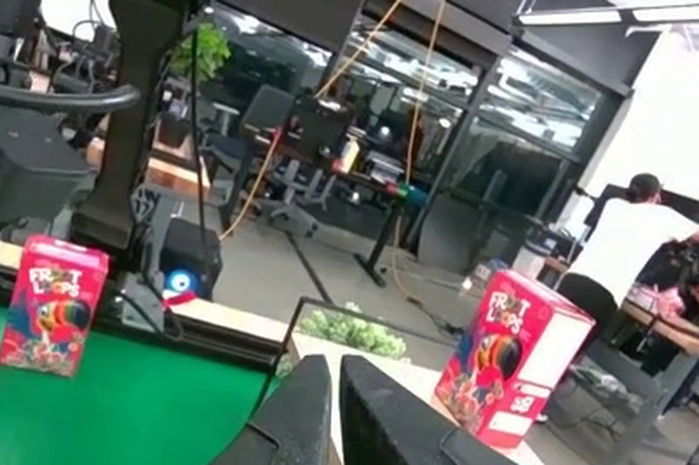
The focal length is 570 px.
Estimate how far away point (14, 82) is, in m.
0.283
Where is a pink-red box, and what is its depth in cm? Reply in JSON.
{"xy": [529, 330], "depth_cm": 41.5}
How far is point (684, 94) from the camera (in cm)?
433.7
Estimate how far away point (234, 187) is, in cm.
454.6
